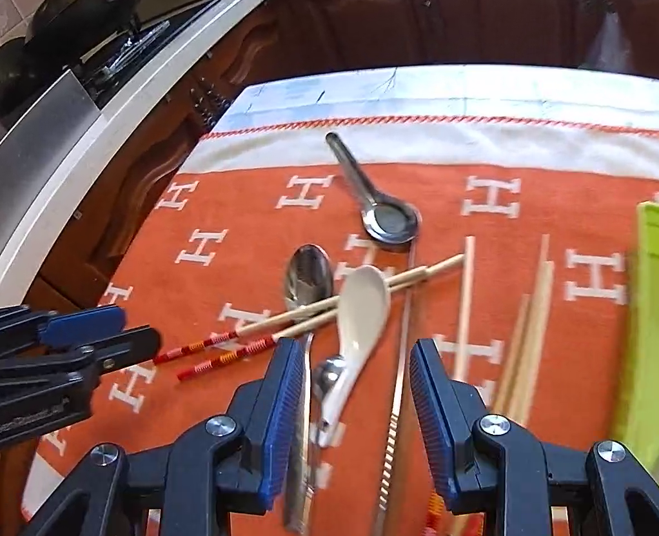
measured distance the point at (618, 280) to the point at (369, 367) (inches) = 7
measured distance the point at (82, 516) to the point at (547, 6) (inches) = 39
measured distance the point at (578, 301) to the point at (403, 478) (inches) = 6
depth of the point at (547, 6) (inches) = 24
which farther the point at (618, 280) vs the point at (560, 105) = point at (560, 105)
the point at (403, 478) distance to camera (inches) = 8
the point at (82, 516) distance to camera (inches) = 2
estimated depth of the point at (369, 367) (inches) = 10
